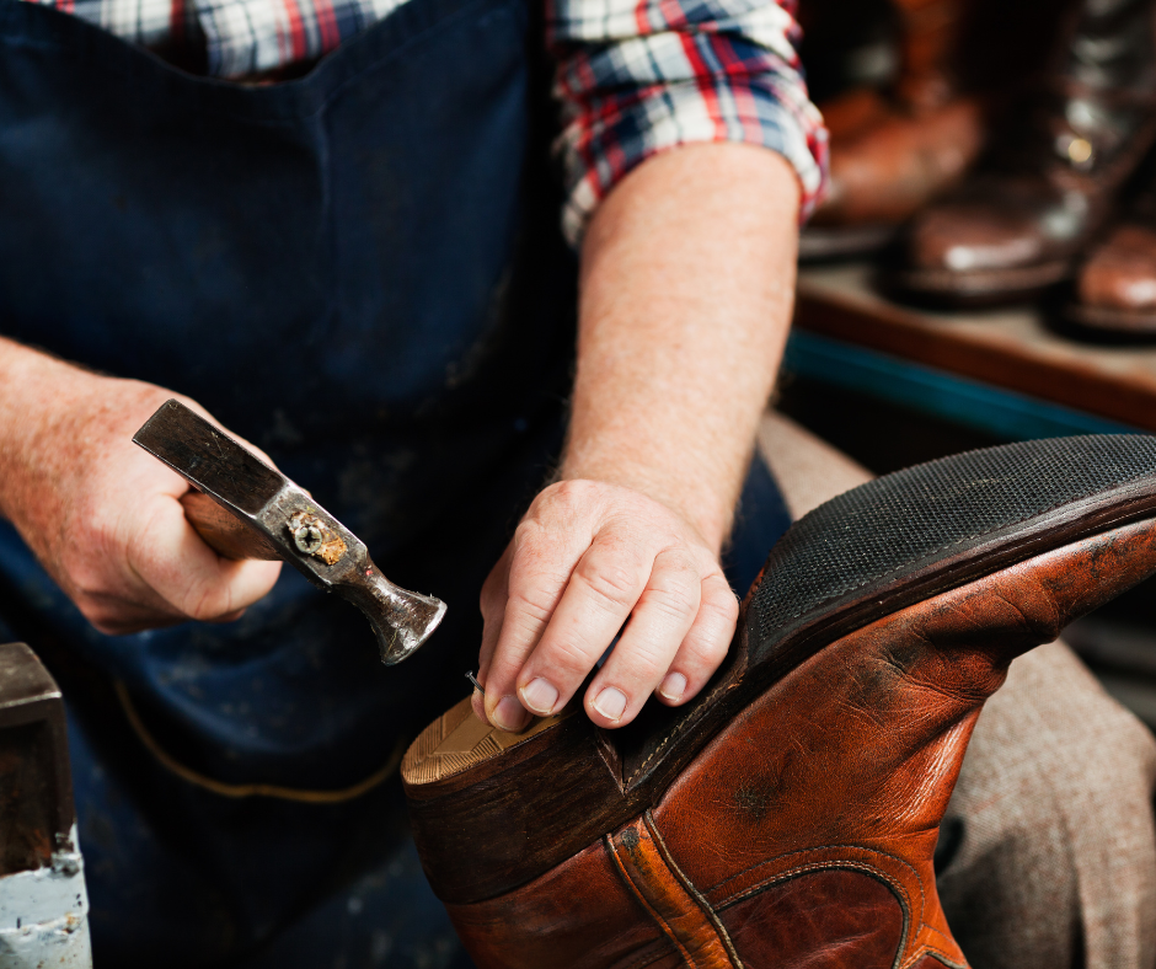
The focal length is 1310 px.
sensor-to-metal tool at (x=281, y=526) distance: 398 millimetres.
